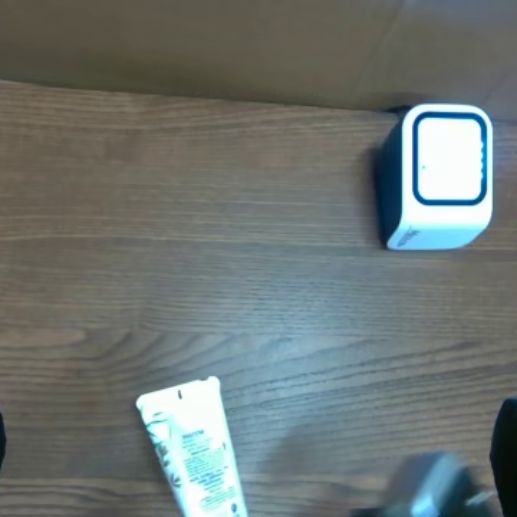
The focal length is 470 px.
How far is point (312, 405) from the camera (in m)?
0.421
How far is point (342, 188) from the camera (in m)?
0.490
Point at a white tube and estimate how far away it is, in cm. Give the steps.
Location: (183, 411)
Opposite edges: (160, 461), (232, 445)
Apparent size = sqrt((232 - 160)**2 + (461 - 445)**2) = 74 px
True size ~ 6.0 cm
Depth = focal length * true size / apparent size = 470 * 6.0 / 74 = 38.1 cm
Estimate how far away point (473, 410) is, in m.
0.435
